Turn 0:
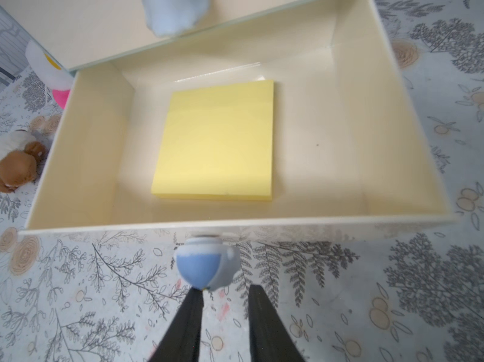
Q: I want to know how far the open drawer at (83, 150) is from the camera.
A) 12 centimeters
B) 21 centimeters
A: A) 12 centimeters
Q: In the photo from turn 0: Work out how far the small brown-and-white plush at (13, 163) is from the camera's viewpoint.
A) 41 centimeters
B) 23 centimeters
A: B) 23 centimeters
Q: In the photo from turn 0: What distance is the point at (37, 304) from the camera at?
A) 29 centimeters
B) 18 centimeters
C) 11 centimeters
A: B) 18 centimeters
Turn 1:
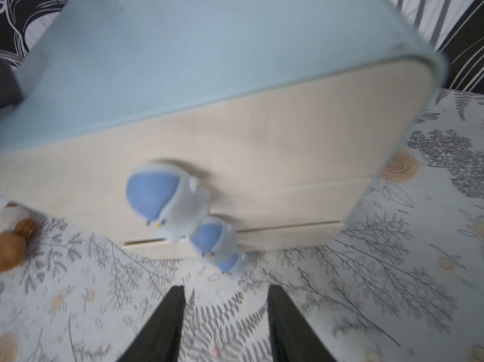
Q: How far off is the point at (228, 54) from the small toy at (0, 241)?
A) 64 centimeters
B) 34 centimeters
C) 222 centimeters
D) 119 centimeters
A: B) 34 centimeters
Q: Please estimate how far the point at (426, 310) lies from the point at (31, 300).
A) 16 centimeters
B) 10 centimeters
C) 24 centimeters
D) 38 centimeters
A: D) 38 centimeters
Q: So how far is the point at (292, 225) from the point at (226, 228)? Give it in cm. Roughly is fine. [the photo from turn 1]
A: 5 centimeters.
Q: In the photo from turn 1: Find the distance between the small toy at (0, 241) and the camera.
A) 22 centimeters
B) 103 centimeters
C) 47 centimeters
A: A) 22 centimeters
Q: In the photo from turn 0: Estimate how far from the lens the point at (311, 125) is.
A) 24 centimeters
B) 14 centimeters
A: B) 14 centimeters
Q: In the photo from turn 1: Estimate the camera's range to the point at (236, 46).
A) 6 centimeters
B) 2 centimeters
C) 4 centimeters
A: A) 6 centimeters
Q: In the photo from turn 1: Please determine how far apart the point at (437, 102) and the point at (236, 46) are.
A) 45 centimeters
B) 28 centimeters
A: B) 28 centimeters
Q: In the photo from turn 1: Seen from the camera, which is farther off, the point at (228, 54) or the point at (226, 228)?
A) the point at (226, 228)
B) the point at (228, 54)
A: A) the point at (226, 228)
